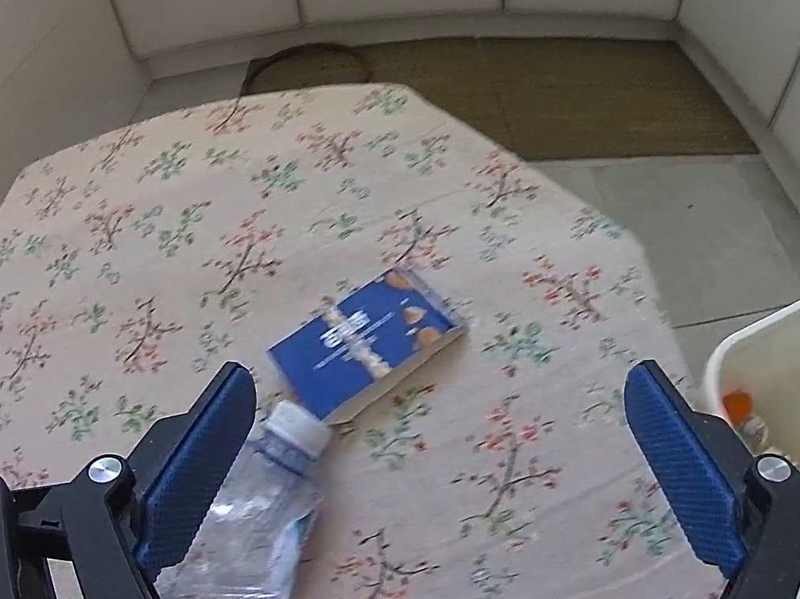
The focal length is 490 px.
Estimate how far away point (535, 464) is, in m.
0.240
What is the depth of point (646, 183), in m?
0.730
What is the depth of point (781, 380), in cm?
39.6
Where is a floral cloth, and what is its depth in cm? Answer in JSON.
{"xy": [502, 580], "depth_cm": 20.1}
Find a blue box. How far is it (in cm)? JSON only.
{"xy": [370, 340], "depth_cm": 26.8}
